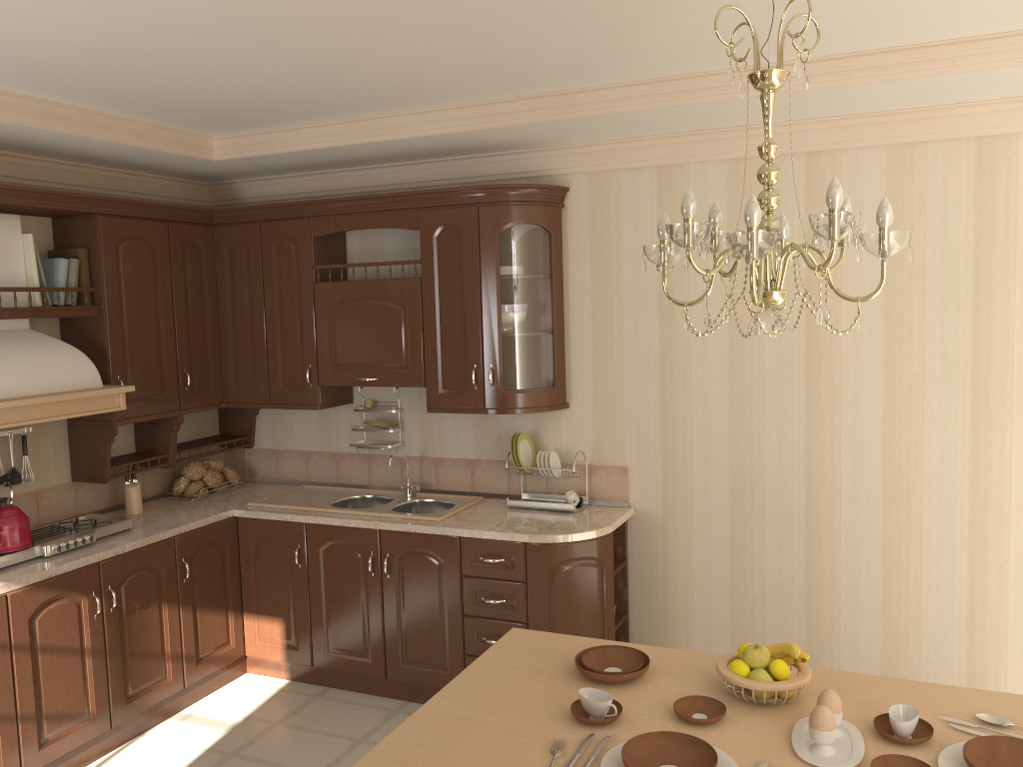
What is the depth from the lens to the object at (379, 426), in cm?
452.1
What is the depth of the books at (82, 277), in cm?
398.0
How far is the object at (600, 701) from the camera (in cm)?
216.1
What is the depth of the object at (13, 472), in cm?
383.8
